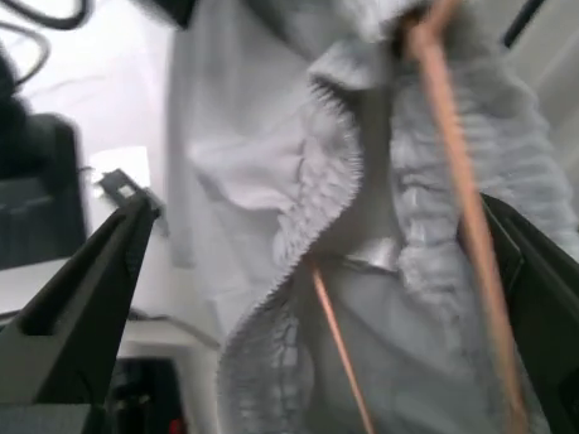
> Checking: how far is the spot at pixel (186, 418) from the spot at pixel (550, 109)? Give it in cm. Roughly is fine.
Around 132 cm
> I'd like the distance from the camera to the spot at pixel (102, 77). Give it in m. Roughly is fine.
Around 1.46 m
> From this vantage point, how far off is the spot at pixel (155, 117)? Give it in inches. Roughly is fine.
Around 56 in
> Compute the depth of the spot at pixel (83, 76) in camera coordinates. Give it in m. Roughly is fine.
Around 1.45 m
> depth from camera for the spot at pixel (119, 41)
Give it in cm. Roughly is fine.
Around 155 cm
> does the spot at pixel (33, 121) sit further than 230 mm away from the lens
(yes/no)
Yes
